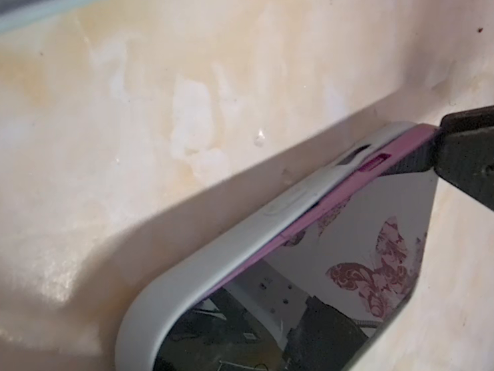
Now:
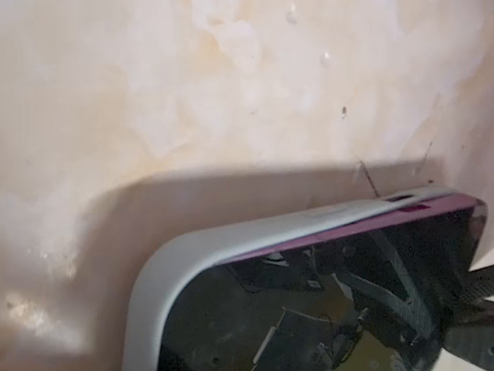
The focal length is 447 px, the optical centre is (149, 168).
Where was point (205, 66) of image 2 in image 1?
[180, 193]
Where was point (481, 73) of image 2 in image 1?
hidden
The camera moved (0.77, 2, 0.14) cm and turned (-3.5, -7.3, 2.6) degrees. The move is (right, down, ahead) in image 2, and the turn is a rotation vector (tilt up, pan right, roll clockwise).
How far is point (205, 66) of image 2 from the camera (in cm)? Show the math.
Same point in image 1: (180, 193)
Lens distortion: small, but non-square pixels can throw off triangulation
Estimated depth ≈ 10.1 cm
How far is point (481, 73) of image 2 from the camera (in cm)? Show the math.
Same point in image 1: hidden, so can't triangulate
Estimated depth ≈ 17.6 cm
